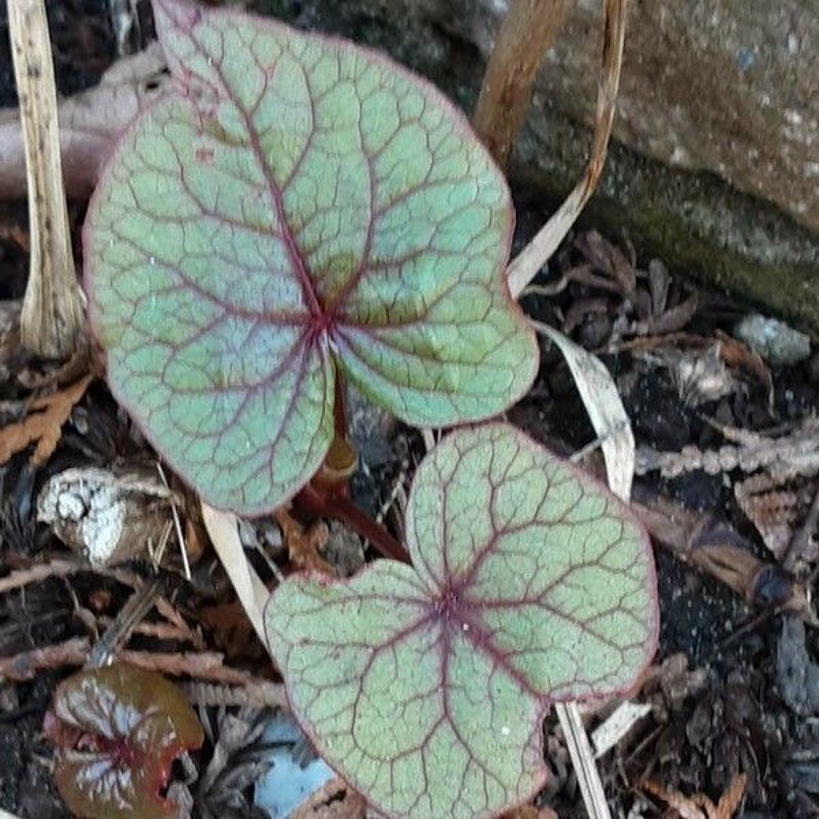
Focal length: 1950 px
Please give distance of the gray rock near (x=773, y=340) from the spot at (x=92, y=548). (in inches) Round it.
3
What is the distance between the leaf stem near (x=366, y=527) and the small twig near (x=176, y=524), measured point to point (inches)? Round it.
1
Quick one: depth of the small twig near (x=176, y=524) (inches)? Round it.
8
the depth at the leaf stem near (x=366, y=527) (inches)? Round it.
8
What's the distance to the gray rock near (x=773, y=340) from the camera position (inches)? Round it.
9
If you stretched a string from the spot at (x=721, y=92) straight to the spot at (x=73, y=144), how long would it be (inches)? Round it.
3
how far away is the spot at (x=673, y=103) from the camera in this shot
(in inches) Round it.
8
